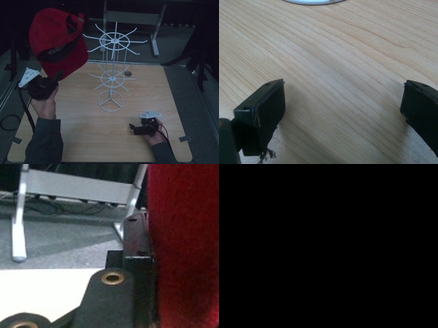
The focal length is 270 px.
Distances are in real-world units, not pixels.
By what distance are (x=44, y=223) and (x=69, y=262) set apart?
17.57 inches

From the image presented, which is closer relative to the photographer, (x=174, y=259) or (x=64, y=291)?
(x=174, y=259)

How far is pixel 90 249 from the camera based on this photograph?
68.22 inches

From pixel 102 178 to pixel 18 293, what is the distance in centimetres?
171.3

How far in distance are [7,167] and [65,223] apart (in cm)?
56.2

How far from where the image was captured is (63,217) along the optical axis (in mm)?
2016

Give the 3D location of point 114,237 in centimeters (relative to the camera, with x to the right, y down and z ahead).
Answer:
(3.9, -6.5, 195.3)

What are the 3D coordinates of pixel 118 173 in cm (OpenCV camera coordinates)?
(6.9, -56.1, 206.5)

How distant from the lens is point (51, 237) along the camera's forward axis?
1.75 m

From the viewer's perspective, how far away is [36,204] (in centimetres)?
207.4

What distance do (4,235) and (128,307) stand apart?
1686 millimetres

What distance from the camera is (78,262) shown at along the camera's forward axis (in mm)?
1578

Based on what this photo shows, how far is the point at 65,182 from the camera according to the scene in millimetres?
1696

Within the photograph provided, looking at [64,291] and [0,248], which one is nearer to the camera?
[64,291]

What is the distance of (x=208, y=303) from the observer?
64mm

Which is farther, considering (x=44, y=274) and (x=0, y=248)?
(x=0, y=248)

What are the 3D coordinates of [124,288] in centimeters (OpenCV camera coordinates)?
(0.4, 1.1, 7.1)

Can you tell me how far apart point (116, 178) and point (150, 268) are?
2086 mm

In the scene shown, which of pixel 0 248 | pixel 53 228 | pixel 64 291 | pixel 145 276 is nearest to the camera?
pixel 145 276

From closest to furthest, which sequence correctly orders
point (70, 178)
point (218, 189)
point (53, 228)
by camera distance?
point (218, 189)
point (70, 178)
point (53, 228)

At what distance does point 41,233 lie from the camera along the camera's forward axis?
175.2 cm

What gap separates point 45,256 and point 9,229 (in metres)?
0.34

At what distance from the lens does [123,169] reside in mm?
2055
